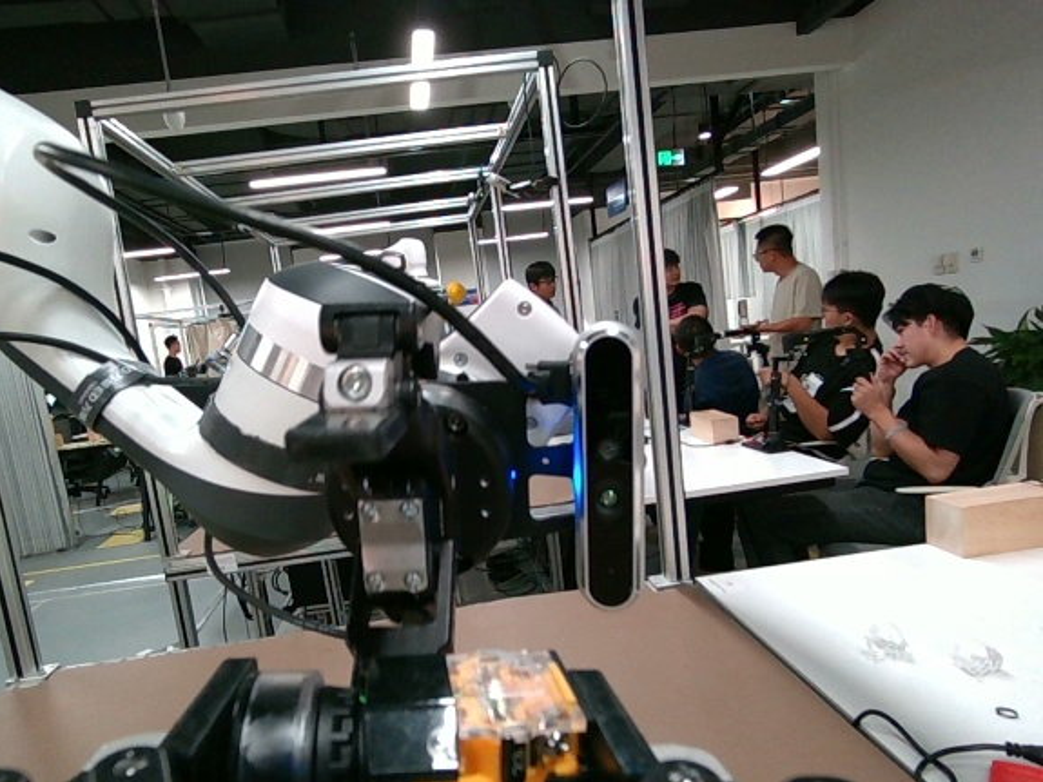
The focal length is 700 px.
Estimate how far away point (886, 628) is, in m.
1.003
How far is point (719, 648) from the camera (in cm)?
101.0
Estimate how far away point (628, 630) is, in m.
1.108
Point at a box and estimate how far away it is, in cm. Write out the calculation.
Location: (980, 521)
Edge pixels: (981, 489), (990, 554)
Apparent size = √((990 - 981)² + (554 - 489)²) = 66 px
Real size ≈ 11.5 cm
Distance = focal length · real size / apparent size = 700 · 11.5 / 66 = 122.0 cm
